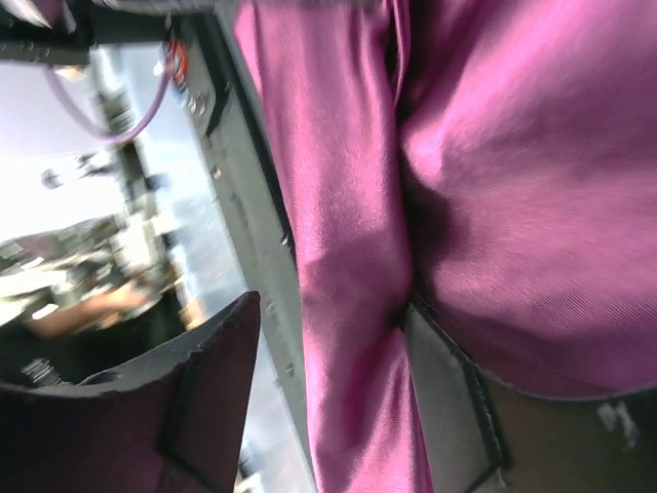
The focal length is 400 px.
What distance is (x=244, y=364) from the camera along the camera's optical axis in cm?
12.8

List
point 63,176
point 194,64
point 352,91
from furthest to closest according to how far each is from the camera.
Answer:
point 63,176 > point 194,64 > point 352,91

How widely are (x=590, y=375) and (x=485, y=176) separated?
0.06 m

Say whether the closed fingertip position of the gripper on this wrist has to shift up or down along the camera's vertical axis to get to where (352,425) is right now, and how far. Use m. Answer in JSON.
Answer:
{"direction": "down", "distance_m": 0.048}

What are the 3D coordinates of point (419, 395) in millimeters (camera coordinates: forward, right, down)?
(126, 27, 46)

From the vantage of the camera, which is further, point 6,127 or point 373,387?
point 6,127

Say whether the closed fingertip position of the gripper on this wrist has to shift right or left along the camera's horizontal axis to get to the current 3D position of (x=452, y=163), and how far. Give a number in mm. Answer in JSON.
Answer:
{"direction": "right", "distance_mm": 35}

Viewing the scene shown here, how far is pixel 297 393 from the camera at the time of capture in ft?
1.04

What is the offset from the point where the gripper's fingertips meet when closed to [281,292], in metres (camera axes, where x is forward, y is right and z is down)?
(0.138, -0.035, 0.010)

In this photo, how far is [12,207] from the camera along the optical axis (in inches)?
94.00

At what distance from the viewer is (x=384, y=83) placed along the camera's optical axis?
4.64 inches

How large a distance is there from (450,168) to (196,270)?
0.53m

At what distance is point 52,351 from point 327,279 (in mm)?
1004

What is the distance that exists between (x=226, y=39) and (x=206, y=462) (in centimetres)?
25.1

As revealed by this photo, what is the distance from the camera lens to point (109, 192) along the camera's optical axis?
2478 mm

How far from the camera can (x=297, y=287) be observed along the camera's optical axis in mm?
261

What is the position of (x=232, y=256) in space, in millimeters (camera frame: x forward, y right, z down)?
(380, -95, 5)

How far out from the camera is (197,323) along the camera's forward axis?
2.245 ft

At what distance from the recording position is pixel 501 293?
11.7 cm

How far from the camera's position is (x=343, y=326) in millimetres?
142

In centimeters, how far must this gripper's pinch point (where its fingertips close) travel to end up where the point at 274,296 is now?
15.9

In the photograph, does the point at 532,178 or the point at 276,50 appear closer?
the point at 532,178

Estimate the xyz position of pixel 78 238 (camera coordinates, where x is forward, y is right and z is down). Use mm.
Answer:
(2475, -1580, -75)

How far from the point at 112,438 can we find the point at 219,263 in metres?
0.40

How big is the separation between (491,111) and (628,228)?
0.04 metres

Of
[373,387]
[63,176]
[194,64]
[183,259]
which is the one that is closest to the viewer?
[373,387]

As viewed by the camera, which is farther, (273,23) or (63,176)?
(63,176)
